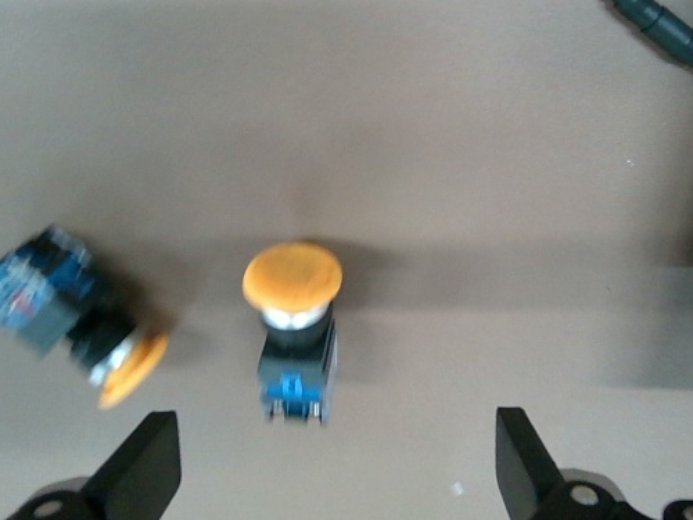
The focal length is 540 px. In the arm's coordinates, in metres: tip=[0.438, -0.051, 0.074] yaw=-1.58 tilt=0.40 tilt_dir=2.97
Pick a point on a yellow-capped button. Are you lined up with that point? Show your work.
Yellow-capped button: at (294, 278)
Spot straight below the gripper: (363, 265)
Offset right in the image ≈ -0.025 m
Offset up in the image ≈ 0.012 m (as if seen from straight overhead; perspective puts the point's pixel below the landing spot)
Image right, in the arm's axes = (cos(yaw), sin(yaw)) = (cos(-1.58), sin(-1.58)) = (-0.009, -1.000)
Image up, in the arm's axes = (-sin(yaw), cos(yaw)) = (1.000, -0.009)
Move = offset right * image right + offset up * image up = -0.025 * (-0.009, -1.000) + 0.012 * (1.000, -0.009) = (0.012, 0.025) m
New position = tip + move = (0.438, -0.051) + (0.012, 0.025) = (0.450, -0.026) m
Distance to move = sqrt(0.012^2 + 0.025^2) = 0.028 m
Lined up (within 0.02 m)? 0.028 >= 0.02, so no
